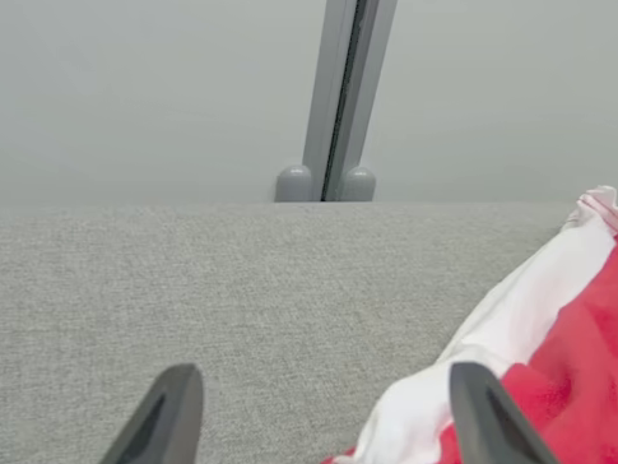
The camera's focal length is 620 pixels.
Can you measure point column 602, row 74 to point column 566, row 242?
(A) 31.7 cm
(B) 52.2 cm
(B)

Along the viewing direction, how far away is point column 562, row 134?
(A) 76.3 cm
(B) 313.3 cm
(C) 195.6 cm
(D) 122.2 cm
(A)

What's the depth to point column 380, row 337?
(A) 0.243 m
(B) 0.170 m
(A)

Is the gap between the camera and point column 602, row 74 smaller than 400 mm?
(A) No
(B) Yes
(A)

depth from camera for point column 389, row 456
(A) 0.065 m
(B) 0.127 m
(B)

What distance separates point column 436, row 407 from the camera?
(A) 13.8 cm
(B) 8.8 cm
(A)

